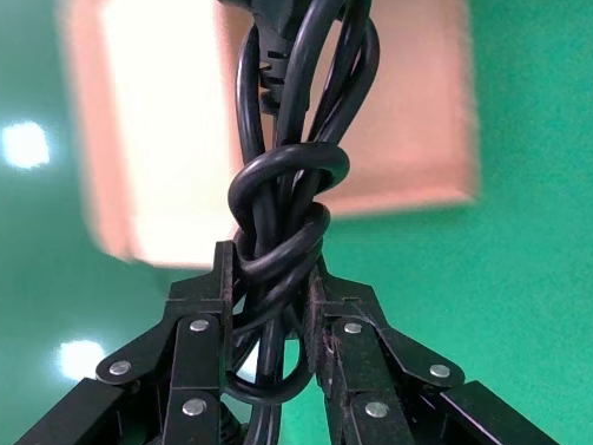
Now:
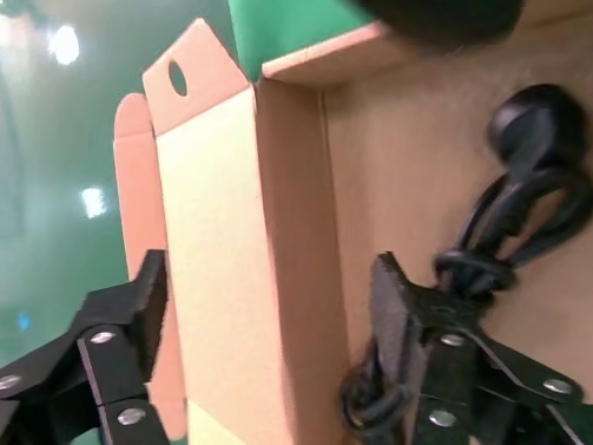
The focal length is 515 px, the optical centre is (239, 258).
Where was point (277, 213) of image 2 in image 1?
[227, 28]
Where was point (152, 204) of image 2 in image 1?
[100, 53]
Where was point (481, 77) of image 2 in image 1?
out of view
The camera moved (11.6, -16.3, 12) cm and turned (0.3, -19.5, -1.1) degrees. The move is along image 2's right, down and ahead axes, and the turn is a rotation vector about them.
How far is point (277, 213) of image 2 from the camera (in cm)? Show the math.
Same point in image 1: (227, 28)
Lens distortion: small
Without the rotation = (227, 28) rotated by (-0.3, 19.5, 1.1) degrees = (413, 21)
Disparity in y = 21 - 213 = -192 px
Pixels from centre = 21 - 258 = -237 px
Depth = (focal length × move down - pixels from centre × move ahead) / disparity = (515 × (-16.3) - (-237) × 12) / (-192) = (-8394.5 - (-2844)) / (-192) = -5550.5 / (-192) = 28.9 cm
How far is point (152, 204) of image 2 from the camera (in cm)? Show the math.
Same point in image 1: (100, 53)
Lens distortion: small
Without the rotation = (100, 53) rotated by (-0.3, 19.5, 1.1) degrees = (282, 61)
Disparity in y = 61 - 204 = -143 px
Pixels from centre = 61 - 258 = -197 px
Depth = (focal length × move down - pixels from centre × move ahead) / disparity = (515 × (-16.3) - (-197) × 12) / (-143) = (-8394.5 - (-2364)) / (-143) = -6030.5 / (-143) = 42.2 cm
